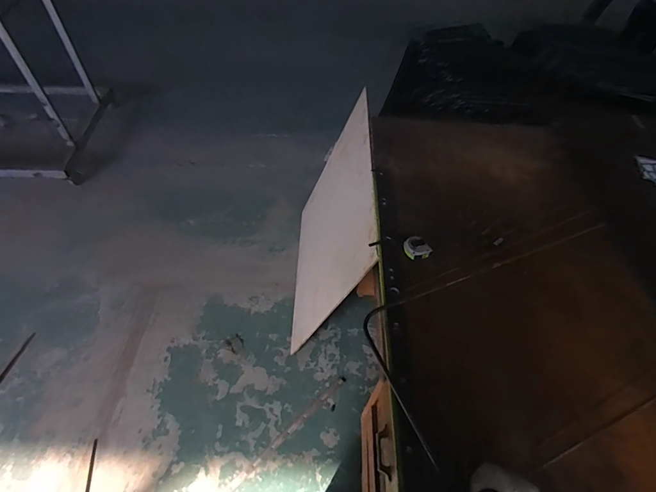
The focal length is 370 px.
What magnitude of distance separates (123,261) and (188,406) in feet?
2.551

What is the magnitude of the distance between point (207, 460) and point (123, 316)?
2.287 feet

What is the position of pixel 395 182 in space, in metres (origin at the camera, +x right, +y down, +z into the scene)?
(0.196, -0.185, 1.063)

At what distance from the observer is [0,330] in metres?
1.509

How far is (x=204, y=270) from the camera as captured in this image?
69.02 inches

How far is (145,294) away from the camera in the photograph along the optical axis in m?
1.649

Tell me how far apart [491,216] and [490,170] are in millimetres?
193

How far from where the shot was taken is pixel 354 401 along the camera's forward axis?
4.642 feet

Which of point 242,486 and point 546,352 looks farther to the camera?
point 242,486

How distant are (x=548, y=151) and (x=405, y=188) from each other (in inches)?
20.59

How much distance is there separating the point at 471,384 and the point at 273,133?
2.055 metres

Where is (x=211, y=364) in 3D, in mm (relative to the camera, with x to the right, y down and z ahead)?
(-470, 477, 1478)

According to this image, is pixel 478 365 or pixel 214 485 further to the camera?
pixel 214 485

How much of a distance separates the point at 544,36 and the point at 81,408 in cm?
237.7

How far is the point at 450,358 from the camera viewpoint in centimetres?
72.9

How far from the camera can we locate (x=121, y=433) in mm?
1296

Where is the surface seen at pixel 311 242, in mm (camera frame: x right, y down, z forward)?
(-77, -16, 1659)

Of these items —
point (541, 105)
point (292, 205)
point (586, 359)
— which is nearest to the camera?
point (586, 359)

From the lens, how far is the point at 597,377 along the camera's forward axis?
742mm

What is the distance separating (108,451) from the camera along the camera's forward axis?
1.255m

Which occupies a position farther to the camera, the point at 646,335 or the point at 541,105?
the point at 541,105

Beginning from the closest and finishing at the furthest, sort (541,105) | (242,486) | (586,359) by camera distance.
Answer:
(586,359) < (242,486) < (541,105)

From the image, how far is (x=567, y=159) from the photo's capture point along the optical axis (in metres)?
1.163
